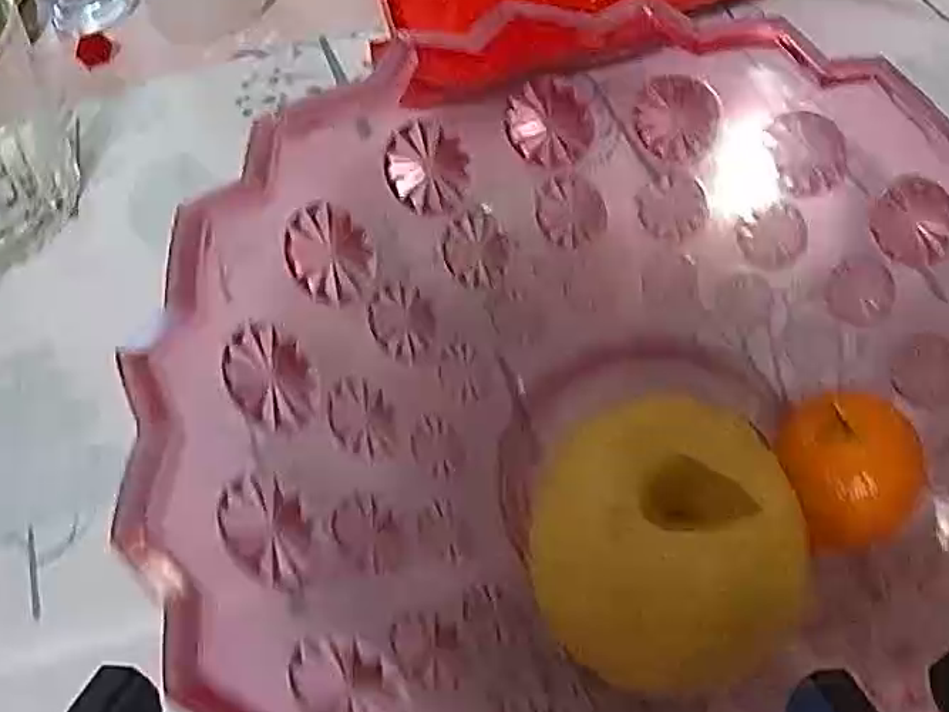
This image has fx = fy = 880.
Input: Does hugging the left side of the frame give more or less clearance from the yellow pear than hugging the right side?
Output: More
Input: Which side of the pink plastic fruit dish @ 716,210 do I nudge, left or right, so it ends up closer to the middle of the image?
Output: Right
